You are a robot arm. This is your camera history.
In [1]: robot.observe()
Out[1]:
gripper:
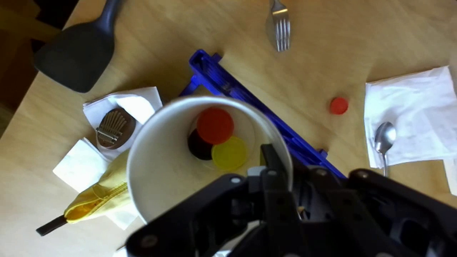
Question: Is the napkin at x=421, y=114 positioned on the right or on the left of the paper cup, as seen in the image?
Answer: right

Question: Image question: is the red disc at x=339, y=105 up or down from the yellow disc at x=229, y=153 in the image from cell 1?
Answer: up

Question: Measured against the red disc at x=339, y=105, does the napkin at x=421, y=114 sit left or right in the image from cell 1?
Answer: right

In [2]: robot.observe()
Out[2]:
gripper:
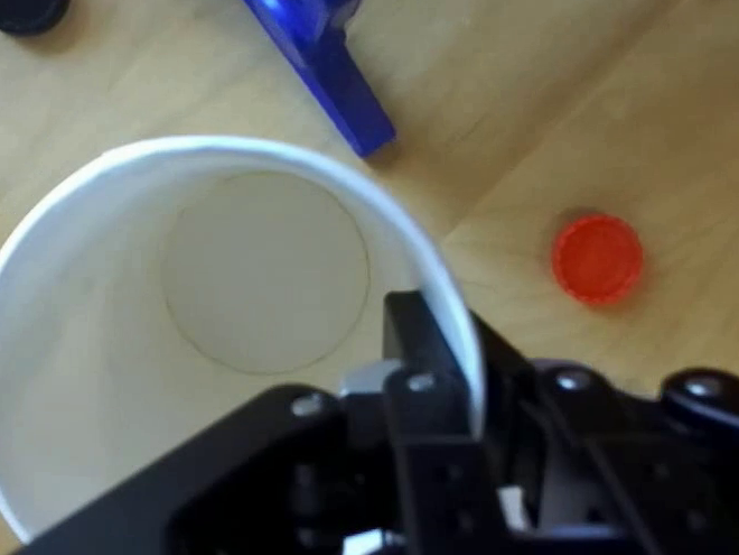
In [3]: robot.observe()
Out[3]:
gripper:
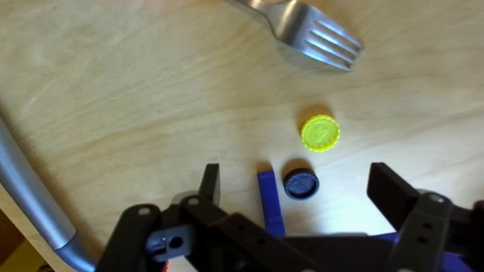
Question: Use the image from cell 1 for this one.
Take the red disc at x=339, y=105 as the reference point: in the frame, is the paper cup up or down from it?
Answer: down

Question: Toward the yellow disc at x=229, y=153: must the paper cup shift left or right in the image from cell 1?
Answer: right

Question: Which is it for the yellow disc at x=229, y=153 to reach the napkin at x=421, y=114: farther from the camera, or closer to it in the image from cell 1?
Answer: farther

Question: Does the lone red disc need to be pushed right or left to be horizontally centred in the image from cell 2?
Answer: left

